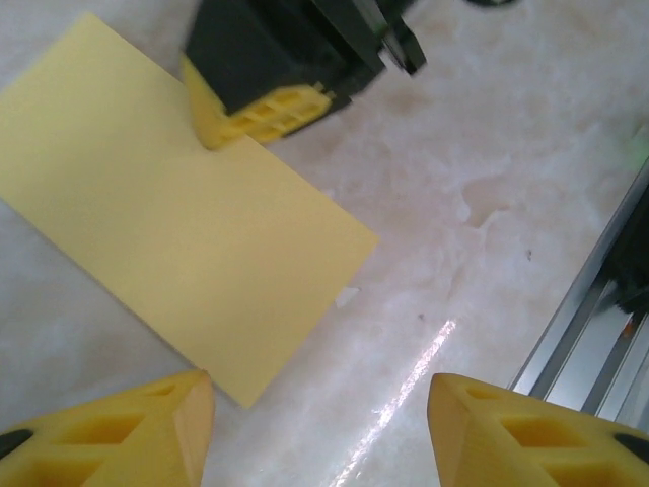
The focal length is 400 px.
the yellow paper located at (219, 246) left-right relation to gripper: left
fingertip plane to the yellow paper located at (219, 246): 4.1 inches
